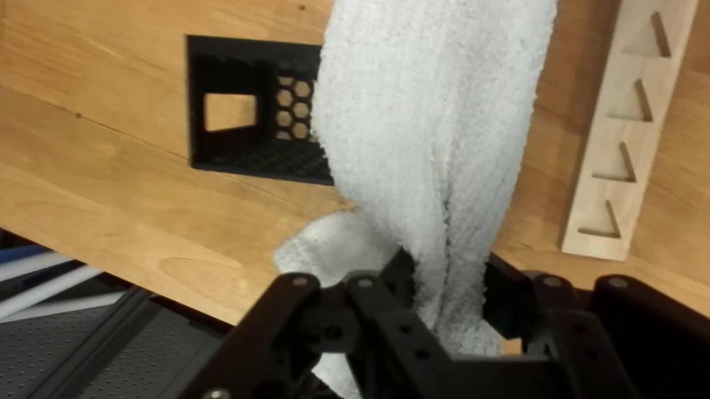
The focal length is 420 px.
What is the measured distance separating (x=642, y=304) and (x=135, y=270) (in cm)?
45.4

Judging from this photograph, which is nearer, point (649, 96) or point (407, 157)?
point (407, 157)

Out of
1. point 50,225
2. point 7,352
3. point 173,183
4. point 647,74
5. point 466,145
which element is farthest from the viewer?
point 7,352

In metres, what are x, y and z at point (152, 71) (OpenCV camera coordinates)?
(-0.185, -0.117, 0.391)

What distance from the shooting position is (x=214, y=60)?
0.254m

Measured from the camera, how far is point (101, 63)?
15.60 inches

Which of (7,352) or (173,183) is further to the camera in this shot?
(7,352)

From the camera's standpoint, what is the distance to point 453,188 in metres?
0.150

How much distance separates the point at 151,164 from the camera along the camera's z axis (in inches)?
16.27

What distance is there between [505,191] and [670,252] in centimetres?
31.0

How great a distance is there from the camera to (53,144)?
422 mm

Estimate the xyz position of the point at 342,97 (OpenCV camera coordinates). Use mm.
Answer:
(-4, -37, 155)

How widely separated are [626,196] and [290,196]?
11.50 inches

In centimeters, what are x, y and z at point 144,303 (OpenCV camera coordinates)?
(-53.2, 26.4, 107.7)

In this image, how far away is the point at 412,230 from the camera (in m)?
0.154

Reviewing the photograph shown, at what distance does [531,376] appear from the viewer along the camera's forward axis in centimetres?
8.8

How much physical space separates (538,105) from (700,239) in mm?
180

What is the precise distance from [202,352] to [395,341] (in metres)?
1.254

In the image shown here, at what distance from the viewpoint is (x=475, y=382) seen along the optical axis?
0.080m

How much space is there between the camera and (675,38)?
1.039 ft

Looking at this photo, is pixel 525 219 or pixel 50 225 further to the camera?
pixel 50 225

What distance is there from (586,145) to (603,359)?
0.309m

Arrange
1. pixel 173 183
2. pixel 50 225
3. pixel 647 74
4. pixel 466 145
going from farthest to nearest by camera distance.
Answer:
pixel 50 225
pixel 173 183
pixel 647 74
pixel 466 145
